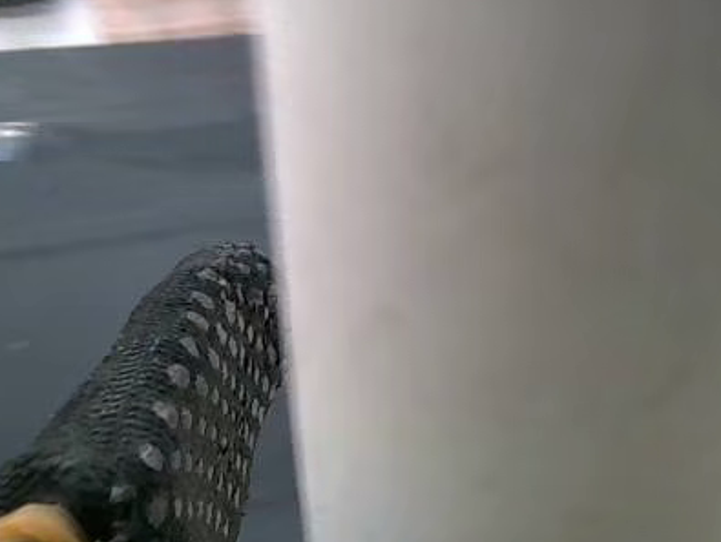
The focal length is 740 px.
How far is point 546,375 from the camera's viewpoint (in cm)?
5.3

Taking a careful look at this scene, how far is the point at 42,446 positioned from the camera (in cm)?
6.1

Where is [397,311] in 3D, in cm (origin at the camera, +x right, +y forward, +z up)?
(0.3, 5.4, -0.3)

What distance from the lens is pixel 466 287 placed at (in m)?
0.051

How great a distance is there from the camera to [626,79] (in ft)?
0.142

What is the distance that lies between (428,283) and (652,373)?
0.057 ft

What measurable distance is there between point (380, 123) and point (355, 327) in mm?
16

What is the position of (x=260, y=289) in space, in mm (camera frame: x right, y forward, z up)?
(-11, 84, -2)

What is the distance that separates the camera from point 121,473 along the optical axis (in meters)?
0.059

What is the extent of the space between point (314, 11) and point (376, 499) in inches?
1.44

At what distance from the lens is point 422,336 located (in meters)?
0.055

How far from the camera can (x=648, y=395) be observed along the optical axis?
0.053 meters

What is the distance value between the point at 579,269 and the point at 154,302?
0.151 ft

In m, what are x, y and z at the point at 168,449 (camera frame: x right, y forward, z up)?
(-0.015, 0.062, -0.014)

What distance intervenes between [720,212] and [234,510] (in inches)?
1.95

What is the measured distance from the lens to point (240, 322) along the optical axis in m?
0.078

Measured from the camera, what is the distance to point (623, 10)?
4.1 centimetres
